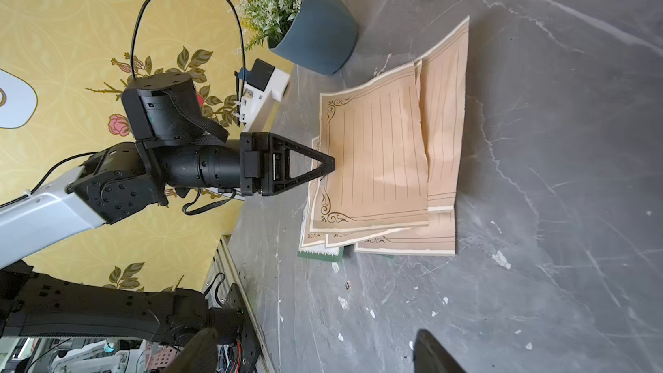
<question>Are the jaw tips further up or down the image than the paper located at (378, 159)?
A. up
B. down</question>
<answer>B</answer>
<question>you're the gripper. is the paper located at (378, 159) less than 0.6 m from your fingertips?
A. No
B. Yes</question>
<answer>B</answer>
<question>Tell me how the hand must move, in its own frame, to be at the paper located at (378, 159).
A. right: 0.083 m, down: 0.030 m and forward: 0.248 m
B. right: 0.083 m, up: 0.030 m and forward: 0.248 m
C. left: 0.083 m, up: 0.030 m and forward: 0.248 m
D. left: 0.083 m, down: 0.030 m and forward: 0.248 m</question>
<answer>A</answer>
